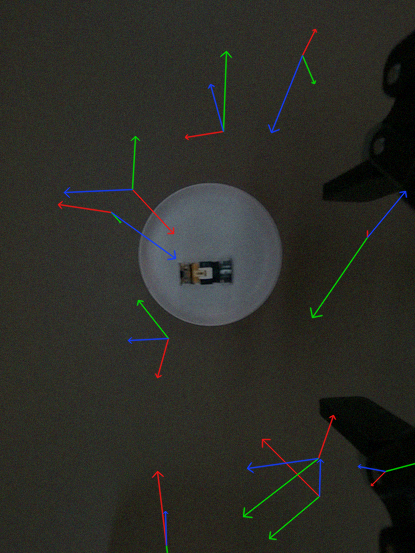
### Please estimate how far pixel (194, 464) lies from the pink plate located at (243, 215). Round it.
35cm

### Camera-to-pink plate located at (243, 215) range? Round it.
45cm

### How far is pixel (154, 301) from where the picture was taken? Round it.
45cm

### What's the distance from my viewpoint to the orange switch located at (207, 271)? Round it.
43cm

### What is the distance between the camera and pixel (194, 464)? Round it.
46cm

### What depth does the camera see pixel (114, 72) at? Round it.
43cm

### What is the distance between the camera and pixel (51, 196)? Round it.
43cm

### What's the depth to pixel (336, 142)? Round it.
46cm

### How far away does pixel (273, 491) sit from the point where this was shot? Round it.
47cm

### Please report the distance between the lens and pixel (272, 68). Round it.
45cm

